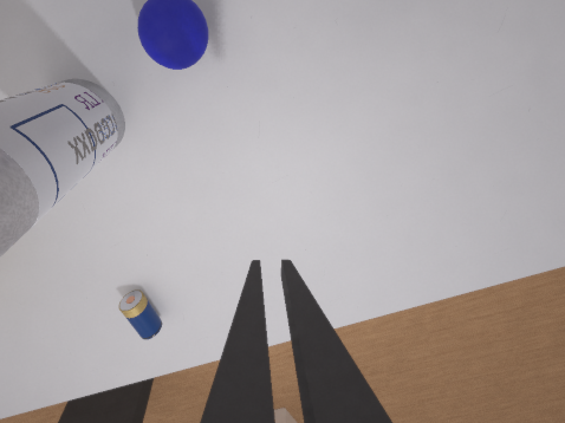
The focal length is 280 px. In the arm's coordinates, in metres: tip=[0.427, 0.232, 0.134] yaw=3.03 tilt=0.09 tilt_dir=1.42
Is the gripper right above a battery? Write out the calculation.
Battery: at (141, 314)
Spot straight below the gripper: (258, 154)
Offset right in the image ≈ -0.120 m
Offset up in the image ≈ -0.166 m
Image right, in the arm's axes = (cos(yaw), sin(yaw)) = (cos(3.03), sin(3.03)) = (-0.994, 0.111)
Image up, in the arm's axes = (-sin(yaw), cos(yaw)) = (-0.111, -0.994)
Move = offset right × image right + offset up × image up = -0.120 × (-0.994, 0.111) + (-0.166) × (-0.111, -0.994) = (0.138, 0.152) m
Goal = tip + move = (0.427, 0.232) + (0.138, 0.152) = (0.565, 0.384) m
Length of the move = √(0.138² + 0.152²) = 0.205 m
Lined up (within 0.02 m)? 0.205 ≥ 0.02, so no
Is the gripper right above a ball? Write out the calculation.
Ball: at (173, 30)
Spot straight below the gripper: (258, 154)
Offset right in the image ≈ -0.046 m
Offset up in the image ≈ 0.088 m
Image right, in the arm's axes = (cos(yaw), sin(yaw)) = (cos(3.03), sin(3.03)) = (-0.994, 0.111)
Image up, in the arm's axes = (-sin(yaw), cos(yaw)) = (-0.111, -0.994)
Move = offset right × image right + offset up × image up = -0.046 × (-0.994, 0.111) + 0.088 × (-0.111, -0.994) = (0.036, -0.093) m
Goal = tip + move = (0.427, 0.232) + (0.036, -0.093) = (0.463, 0.139) m
Length of the move = √(0.036² + (-0.093)²) = 0.100 m
Lined up (within 0.02 m)? 0.100 ≥ 0.02, so no
